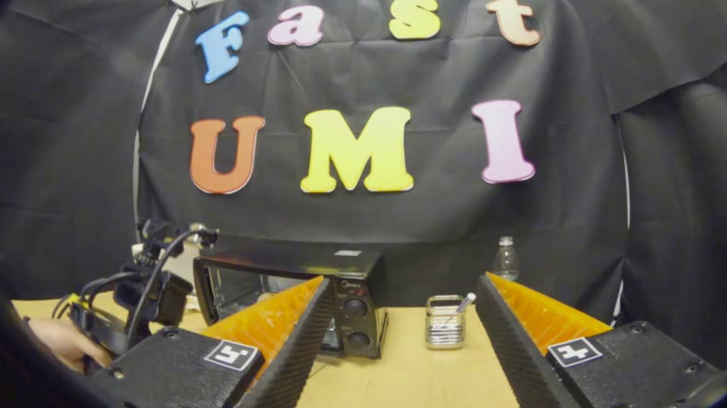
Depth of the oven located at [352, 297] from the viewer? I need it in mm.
467mm
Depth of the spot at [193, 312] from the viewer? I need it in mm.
607mm
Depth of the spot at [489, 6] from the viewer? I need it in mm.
842mm
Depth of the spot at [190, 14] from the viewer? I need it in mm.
1031mm
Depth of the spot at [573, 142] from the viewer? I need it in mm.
757mm
